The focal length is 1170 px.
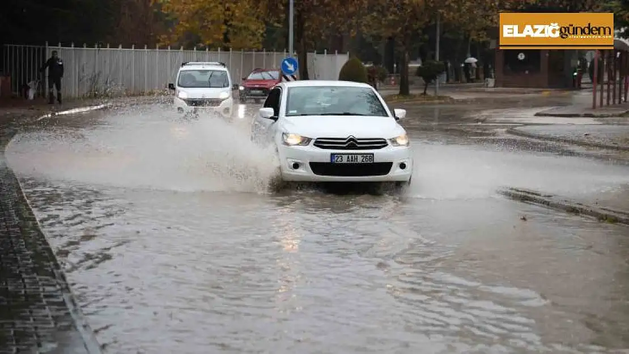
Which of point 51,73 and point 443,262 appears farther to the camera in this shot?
point 51,73

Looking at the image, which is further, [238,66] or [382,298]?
[238,66]

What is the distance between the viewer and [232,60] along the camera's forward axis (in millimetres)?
64688

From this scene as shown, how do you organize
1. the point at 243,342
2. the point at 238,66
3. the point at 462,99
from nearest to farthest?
the point at 243,342
the point at 462,99
the point at 238,66

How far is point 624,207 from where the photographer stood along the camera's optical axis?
43.3 ft

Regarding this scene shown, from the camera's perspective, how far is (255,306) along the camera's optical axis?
7676mm

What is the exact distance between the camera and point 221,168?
623 inches

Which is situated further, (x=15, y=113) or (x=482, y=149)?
(x=15, y=113)

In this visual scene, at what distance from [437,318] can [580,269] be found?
2.31 m

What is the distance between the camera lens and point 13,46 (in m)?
42.3

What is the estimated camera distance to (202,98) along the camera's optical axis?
31016 mm

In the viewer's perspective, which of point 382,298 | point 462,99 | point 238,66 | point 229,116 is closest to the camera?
point 382,298

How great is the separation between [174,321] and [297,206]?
596 cm

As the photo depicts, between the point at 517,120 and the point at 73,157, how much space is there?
60.6 ft

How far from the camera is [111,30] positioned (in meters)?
66.9

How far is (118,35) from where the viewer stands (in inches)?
3004

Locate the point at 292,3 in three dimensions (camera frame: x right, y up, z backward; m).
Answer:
(-0.83, 6.59, -44.31)

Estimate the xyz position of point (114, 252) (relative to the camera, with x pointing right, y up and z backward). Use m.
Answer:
(-1.69, -0.64, -9.82)

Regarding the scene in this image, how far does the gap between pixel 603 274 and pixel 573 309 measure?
4.68 ft

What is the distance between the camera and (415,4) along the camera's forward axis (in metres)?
51.8

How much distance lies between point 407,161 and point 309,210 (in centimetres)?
212

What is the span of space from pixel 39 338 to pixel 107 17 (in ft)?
193

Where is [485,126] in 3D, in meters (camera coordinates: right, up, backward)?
(4.69, 1.38, -31.86)
